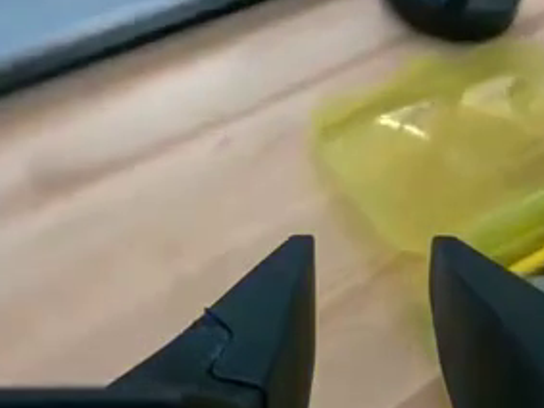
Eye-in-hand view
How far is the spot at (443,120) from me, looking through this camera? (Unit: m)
About 0.478 metres from the camera.
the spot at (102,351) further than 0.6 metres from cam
Nope.
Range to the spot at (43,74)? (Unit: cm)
The depth is 47.1 centimetres.
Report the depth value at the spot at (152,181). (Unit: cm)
About 43.6 centimetres from the camera.
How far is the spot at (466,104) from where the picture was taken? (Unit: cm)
Close to 48.8 centimetres.
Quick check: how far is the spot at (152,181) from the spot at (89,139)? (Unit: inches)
The distance is about 2.3 inches.
